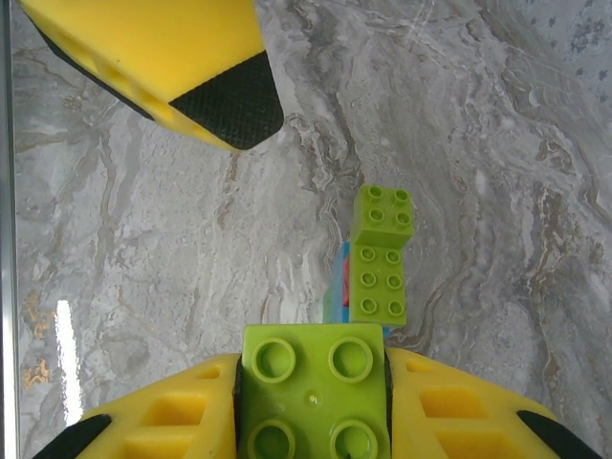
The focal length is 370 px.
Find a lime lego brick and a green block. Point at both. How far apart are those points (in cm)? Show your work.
Lime lego brick: at (377, 295), depth ~ 21.8 cm
Green block: at (313, 389), depth ~ 7.8 cm
Gap in the image plane ~ 4.0 cm
Depth gap = 21.8 - 7.8 = 14.0 cm
Straight-line distance = sqrt(gap in the image plane**2 + depth gap**2) = sqrt(4.0**2 + 14.0**2) = 14.6 cm
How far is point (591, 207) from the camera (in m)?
0.417
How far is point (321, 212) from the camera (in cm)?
36.4
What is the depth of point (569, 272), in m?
0.373
